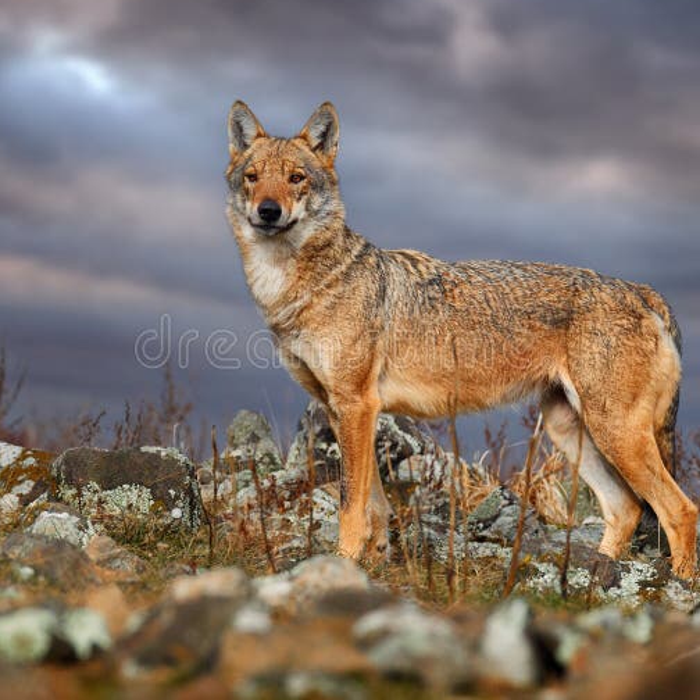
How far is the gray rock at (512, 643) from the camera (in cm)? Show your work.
Endpoints: (506, 600), (520, 688)
Physical size ≈ 28.8 cm
Size in the image = sqrt((520 - 506)^2 + (688 - 600)^2) = 89 px
Focal length ≈ 940 px
Depth = focal length * physical size / size in the image = 940 * 28.8 / 89 = 304.2 cm
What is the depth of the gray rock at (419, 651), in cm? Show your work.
Endpoints: (352, 630), (470, 662)
Physical size ≈ 37.7 cm
Size in the image = sqrt((470 - 352)^2 + (662 - 630)^2) = 122 px
Depth = focal length * physical size / size in the image = 940 * 37.7 / 122 = 290.5 cm
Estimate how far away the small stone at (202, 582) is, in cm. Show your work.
Endpoints: (165, 591), (251, 585)
Physical size ≈ 34.5 cm
Size in the image = sqrt((251 - 165)^2 + (591 - 585)^2) = 86 px
Depth = focal length * physical size / size in the image = 940 * 34.5 / 86 = 377.1 cm
